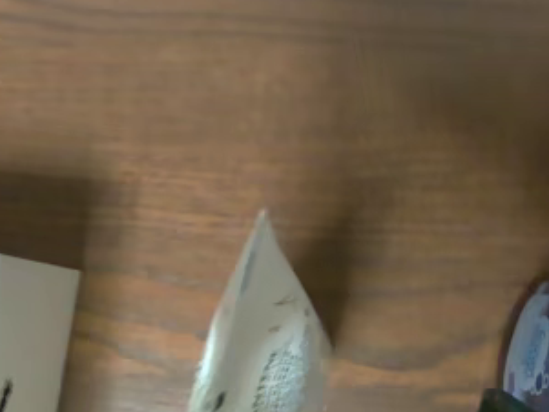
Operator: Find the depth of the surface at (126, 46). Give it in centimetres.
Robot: 35.5 centimetres
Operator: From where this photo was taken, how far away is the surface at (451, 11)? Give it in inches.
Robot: 13.5 inches
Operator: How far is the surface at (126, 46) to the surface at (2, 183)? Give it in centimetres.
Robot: 11.1 centimetres
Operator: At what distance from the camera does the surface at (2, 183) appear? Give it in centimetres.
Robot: 34.4 centimetres
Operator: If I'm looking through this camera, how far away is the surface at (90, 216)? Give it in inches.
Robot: 13.2 inches
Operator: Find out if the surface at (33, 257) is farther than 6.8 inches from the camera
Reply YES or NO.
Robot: YES
